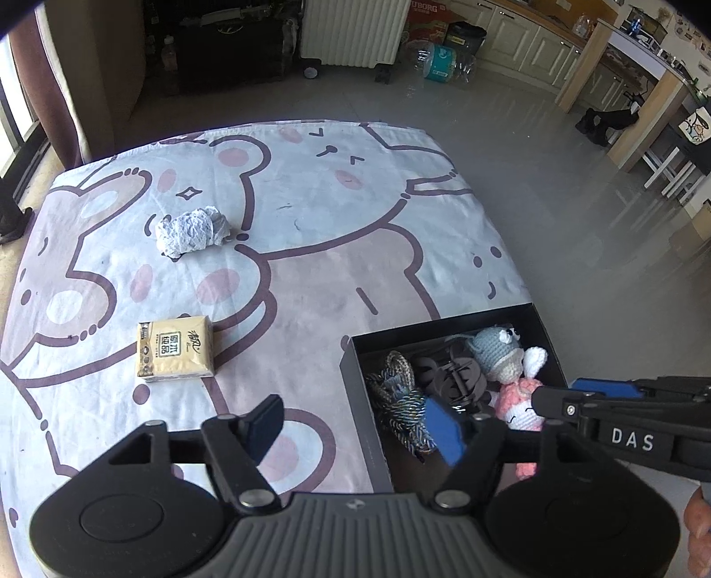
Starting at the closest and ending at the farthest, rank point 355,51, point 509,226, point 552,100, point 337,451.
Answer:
point 337,451
point 509,226
point 355,51
point 552,100

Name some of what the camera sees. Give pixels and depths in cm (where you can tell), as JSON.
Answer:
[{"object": "crocheted doll", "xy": [507, 360], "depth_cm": 28.5}, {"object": "tiled floor", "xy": [555, 187], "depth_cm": 88.8}, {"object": "white radiator", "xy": [350, 31]}, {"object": "black box", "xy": [355, 391], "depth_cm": 26.4}, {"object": "crumpled paper ball", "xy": [193, 229], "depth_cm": 31.3}, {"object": "coiled rope", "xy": [402, 402]}]

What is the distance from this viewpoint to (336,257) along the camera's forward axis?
1.208 feet

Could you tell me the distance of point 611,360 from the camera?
0.606 metres

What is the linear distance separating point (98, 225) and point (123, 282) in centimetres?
12.6

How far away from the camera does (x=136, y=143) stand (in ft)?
2.158

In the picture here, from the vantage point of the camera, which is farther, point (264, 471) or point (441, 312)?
point (441, 312)

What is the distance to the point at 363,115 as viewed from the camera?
847 mm

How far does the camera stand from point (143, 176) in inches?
15.06

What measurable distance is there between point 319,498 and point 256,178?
0.439m

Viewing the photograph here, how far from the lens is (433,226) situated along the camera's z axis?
0.420 metres

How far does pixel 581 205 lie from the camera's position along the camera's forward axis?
0.883 meters

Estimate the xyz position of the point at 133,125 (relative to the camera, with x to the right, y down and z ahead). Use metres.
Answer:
(-0.662, -0.596, 0.693)

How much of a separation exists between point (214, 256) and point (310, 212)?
130 mm

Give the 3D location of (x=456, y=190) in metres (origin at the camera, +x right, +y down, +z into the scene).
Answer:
(0.159, -0.209, 0.471)

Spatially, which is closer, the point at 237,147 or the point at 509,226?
the point at 237,147

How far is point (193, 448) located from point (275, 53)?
45.60 inches

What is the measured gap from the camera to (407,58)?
108.2 cm
